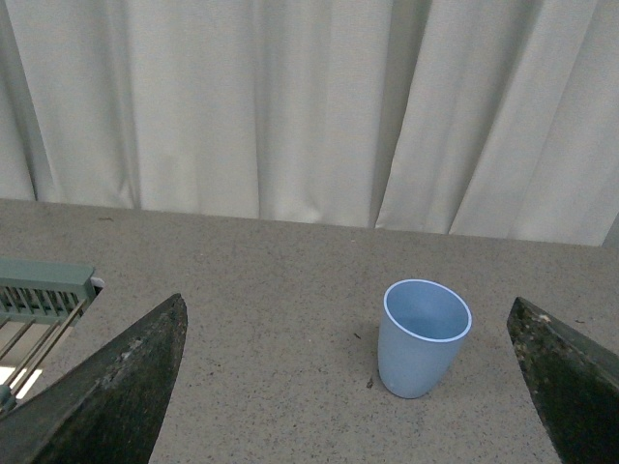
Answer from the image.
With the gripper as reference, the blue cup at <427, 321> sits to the right.
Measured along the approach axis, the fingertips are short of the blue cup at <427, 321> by 22.3 centimetres.
